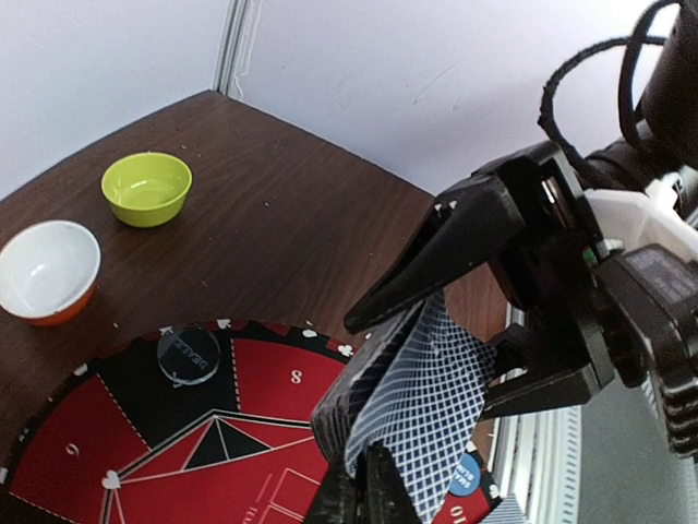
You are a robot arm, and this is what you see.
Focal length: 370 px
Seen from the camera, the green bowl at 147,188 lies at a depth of 16in.
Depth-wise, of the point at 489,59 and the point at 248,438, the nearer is the point at 248,438.
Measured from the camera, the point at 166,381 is 11in away.
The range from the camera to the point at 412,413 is 4in.
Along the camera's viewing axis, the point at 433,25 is 21in out.
